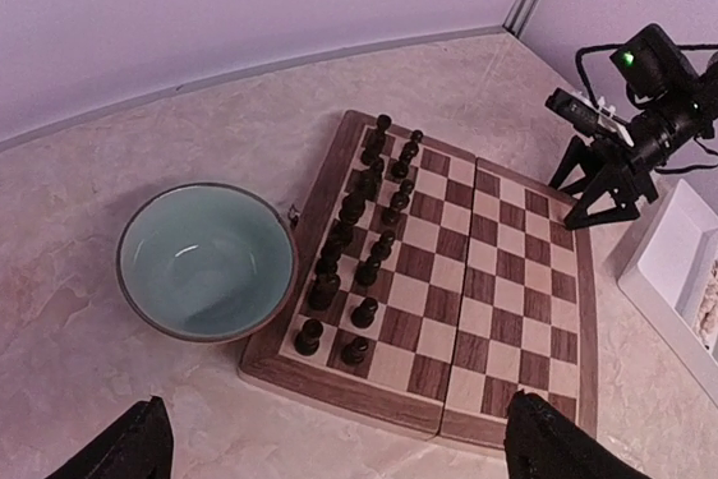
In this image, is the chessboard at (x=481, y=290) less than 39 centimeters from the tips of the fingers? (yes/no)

yes

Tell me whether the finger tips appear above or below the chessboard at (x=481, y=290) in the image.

below

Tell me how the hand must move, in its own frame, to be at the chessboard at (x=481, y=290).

right by 12.6 centimeters, then down by 13.9 centimeters, then forward by 23.1 centimeters

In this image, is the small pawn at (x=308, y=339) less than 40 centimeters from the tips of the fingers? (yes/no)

yes

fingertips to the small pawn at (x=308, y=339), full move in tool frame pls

left by 1.6 centimeters, then down by 12.9 centimeters, then forward by 16.7 centimeters

